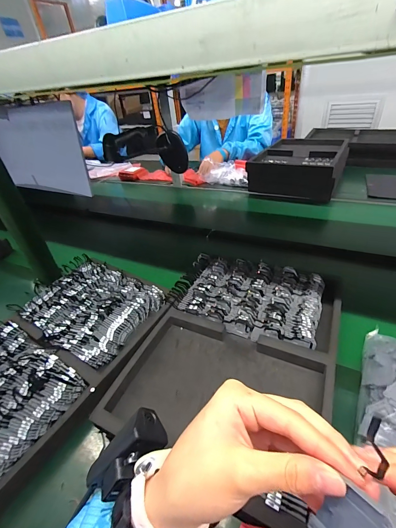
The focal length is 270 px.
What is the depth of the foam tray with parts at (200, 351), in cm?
47.2
